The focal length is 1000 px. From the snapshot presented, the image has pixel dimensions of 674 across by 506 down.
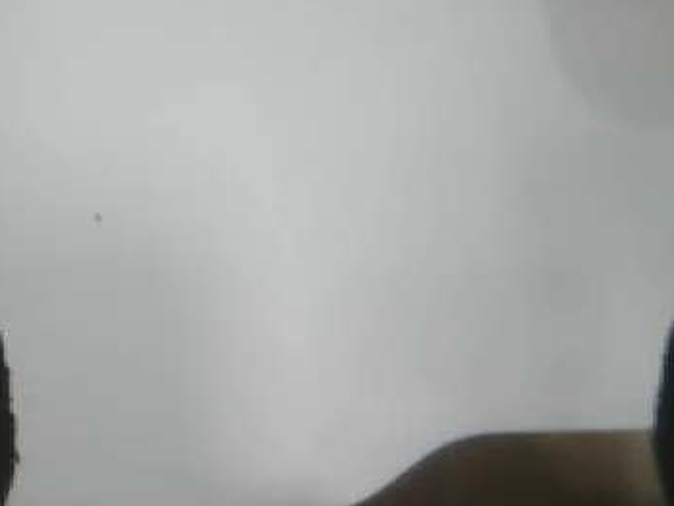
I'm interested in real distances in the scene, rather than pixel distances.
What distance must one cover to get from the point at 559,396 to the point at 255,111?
0.467ft

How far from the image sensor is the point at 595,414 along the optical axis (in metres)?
0.340

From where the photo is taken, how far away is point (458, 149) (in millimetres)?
352

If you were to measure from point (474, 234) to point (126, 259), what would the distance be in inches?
4.68

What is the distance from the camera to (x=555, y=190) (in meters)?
0.353

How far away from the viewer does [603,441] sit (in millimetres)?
338

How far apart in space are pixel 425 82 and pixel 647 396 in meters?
0.133

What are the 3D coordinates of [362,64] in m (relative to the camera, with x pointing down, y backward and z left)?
(-0.067, -0.353, -0.009)

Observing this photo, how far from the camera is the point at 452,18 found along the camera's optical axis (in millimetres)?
358

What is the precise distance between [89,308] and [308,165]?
3.43 inches

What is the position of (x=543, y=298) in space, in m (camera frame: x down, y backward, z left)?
(0.016, -0.346, -0.071)

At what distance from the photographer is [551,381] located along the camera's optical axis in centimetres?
34.1

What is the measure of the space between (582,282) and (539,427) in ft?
0.170

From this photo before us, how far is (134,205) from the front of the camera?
338 millimetres

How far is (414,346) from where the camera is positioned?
13.33 inches

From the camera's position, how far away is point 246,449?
32.9cm

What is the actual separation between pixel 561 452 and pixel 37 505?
169 mm

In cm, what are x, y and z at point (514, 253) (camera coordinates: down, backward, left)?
(0.0, -34.7, -6.2)
